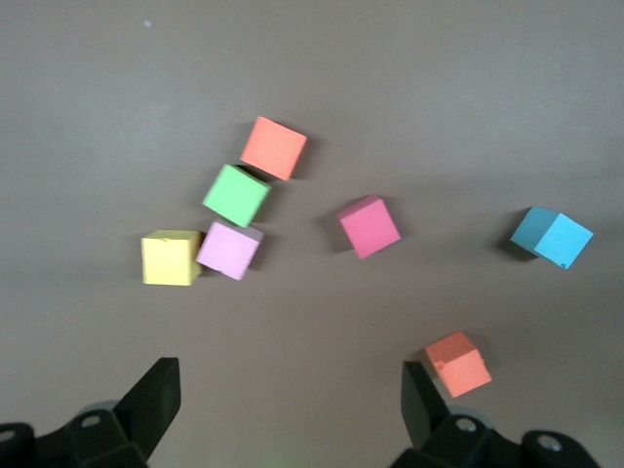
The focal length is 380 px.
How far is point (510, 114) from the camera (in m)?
0.526
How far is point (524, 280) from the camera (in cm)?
58.2
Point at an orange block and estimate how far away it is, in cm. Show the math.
Location: (274, 146)
Opposite edges: (250, 138), (297, 159)
Size in pixels = sqrt((297 - 250)**2 + (159 - 138)**2) = 51 px
Real size ~ 6.3 cm
Distance from the camera = focal length * real size / size in pixels = 380 * 6.3 / 51 = 46.9 cm
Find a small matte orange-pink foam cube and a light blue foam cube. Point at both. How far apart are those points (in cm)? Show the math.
Small matte orange-pink foam cube: at (455, 358), depth ~ 54.6 cm
Light blue foam cube: at (547, 233), depth ~ 49.5 cm
Gap in the image plane ~ 20.8 cm
Depth gap = 54.6 - 49.5 = 5.1 cm
Distance = sqrt(gap in the image plane**2 + depth gap**2) = sqrt(20.8**2 + 5.1**2) = 21.4 cm
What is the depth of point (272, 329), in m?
0.584
